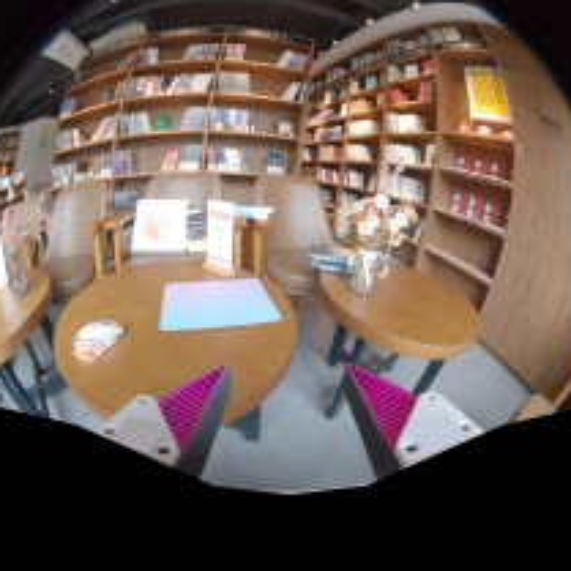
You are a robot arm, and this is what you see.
- Taking depth into account, what's the distance between the spot at pixel x=137, y=271 and the spot at pixel x=457, y=274?
- About 2.32 metres, straight-line.
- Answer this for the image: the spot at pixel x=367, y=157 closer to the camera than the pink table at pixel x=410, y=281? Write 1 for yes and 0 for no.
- I don't see the pink table anywhere in the frame.
- The spot at pixel x=361, y=148 closer than the spot at pixel x=351, y=189? Write 1 for yes and 0 for no.
- 1
